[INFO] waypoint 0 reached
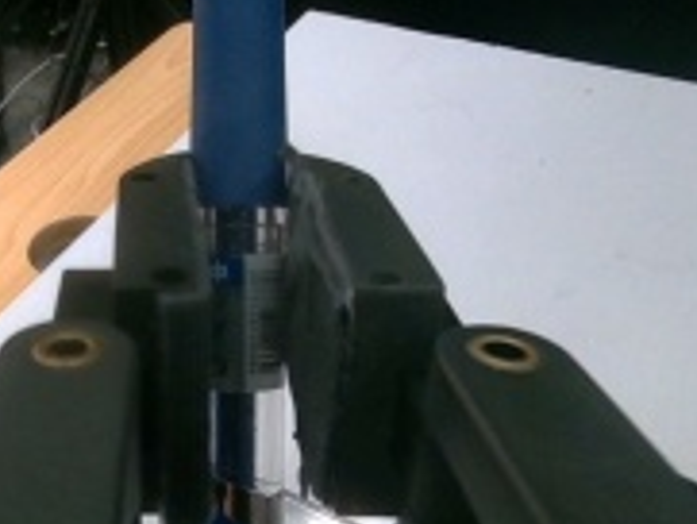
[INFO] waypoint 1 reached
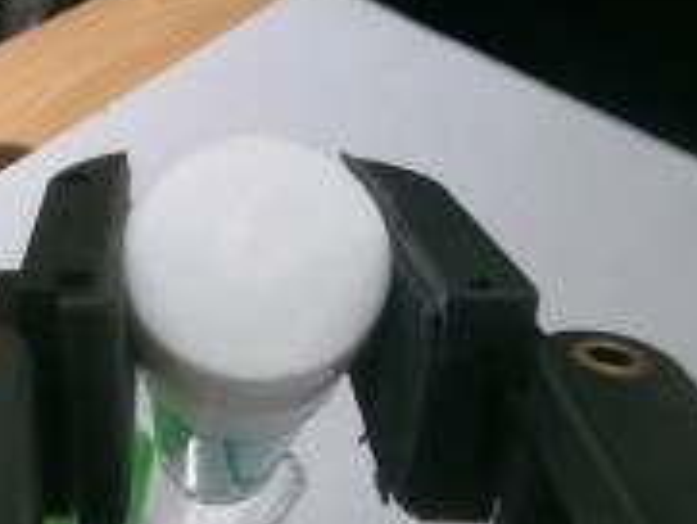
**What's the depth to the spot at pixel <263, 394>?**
~94 mm.

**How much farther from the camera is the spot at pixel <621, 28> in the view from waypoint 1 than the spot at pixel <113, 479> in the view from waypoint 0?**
810 mm.

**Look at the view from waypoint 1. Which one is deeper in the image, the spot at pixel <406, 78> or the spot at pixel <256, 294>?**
The spot at pixel <406, 78>.

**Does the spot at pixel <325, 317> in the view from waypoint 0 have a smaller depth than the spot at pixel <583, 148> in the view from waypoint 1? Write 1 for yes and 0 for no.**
1

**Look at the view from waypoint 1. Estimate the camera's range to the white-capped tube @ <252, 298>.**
~93 mm.

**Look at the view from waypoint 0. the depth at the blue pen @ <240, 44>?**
~99 mm.

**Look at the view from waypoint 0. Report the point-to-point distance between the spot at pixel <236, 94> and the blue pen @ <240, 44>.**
~6 mm.

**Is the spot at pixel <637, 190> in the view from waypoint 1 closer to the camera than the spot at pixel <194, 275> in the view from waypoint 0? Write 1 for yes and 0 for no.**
0

